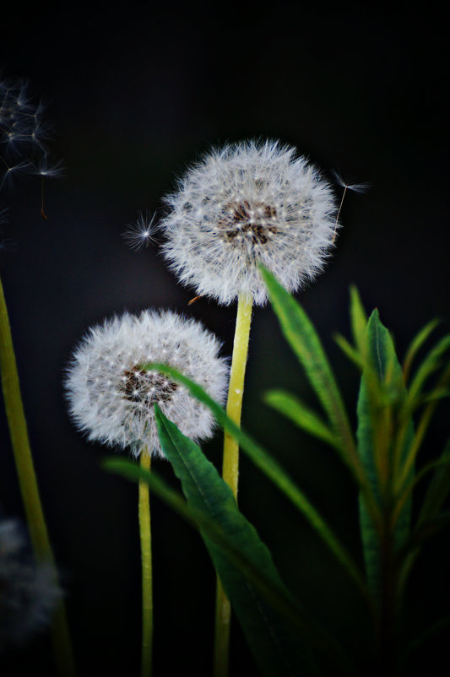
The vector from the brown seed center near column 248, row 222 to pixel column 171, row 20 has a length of 7 centimetres.
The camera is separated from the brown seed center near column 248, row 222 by 15 centimetres.
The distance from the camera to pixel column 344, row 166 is 17 centimetres.
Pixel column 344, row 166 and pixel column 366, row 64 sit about 3 centimetres from each other.
